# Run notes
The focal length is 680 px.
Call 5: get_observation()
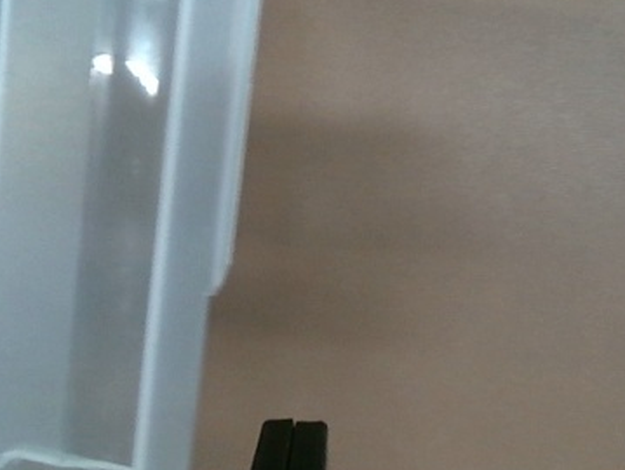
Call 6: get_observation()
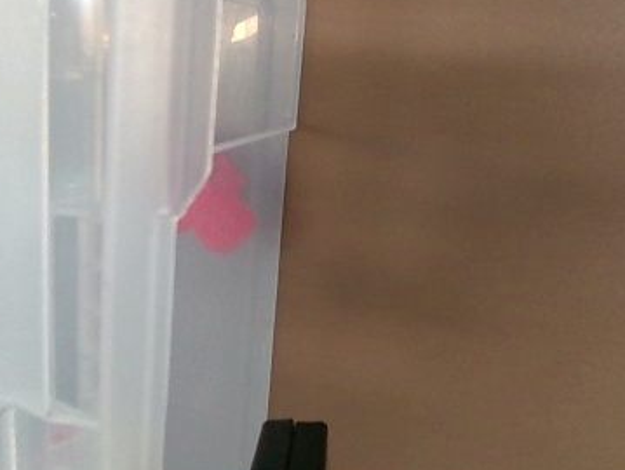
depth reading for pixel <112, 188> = 14.9 centimetres
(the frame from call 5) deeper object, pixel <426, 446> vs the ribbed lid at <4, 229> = pixel <426, 446>
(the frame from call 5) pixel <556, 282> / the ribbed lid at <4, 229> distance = 24.6 centimetres
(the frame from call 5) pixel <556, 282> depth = 32.3 centimetres
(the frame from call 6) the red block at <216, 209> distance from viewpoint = 28.9 centimetres
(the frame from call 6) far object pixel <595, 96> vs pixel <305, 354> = pixel <305, 354>
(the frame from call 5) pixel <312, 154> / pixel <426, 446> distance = 15.9 centimetres
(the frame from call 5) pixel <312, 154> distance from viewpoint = 33.1 centimetres
